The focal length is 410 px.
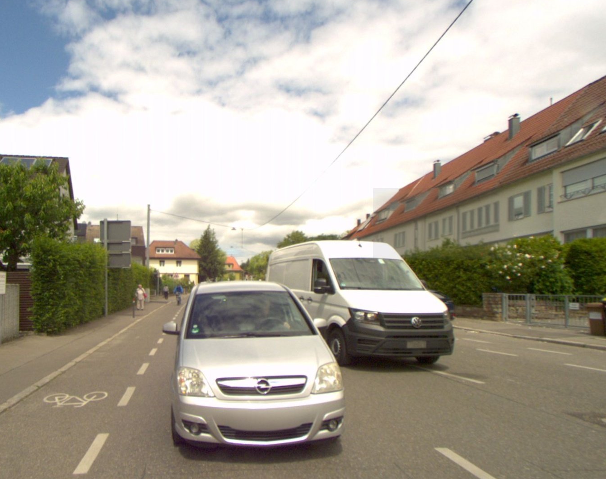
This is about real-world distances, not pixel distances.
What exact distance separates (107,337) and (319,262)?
7.48 m

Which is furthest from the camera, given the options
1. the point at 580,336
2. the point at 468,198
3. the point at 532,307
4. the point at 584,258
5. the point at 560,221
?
the point at 468,198

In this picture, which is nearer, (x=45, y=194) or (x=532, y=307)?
(x=45, y=194)

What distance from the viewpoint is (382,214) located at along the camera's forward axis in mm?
52507

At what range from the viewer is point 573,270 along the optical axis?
2012 cm

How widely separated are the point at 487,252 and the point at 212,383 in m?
17.6

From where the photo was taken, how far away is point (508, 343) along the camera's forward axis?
539 inches

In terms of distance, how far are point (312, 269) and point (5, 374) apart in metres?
6.67

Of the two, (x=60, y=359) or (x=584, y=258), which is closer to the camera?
(x=60, y=359)

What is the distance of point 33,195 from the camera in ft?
36.5

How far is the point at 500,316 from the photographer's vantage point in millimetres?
18114

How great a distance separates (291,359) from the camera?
3965 mm

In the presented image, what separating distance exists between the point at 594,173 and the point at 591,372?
16187mm

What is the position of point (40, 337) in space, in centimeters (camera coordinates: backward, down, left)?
(-1043, 283, 776)

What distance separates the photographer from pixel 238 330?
6.19m

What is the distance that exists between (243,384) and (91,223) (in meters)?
58.2

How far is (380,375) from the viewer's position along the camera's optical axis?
7.84m

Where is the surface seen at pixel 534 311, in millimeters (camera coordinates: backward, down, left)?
(-16981, 2699, -7714)

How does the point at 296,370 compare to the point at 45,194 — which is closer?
the point at 296,370

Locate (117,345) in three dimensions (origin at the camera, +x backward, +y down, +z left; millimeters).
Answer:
(-10565, 2997, 5308)

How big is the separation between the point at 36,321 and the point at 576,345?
48.7ft

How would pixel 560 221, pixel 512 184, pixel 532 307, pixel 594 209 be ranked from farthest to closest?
pixel 512 184, pixel 560 221, pixel 594 209, pixel 532 307

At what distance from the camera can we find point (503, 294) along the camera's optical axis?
1884 cm
